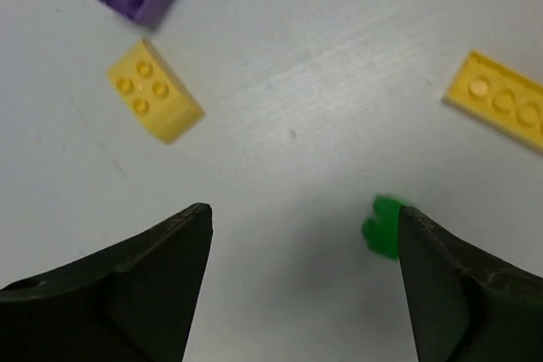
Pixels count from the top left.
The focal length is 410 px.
Operator: If this image were displayed normally, would the short yellow brick seen at column 153, row 104 show up on the right or left half?
Robot: left
Operator: Suppose a robot must pull the short yellow brick seen at column 153, row 104, not push it, so it ends up further off-centre in the image. Which side of the short yellow brick seen at column 153, row 104 should the gripper hold, left or right?
Robot: left
Operator: Within the frame, could more equal-width items be lined up side by side to the left of the long yellow plate seen at column 531, row 124 than to its right?
Robot: yes
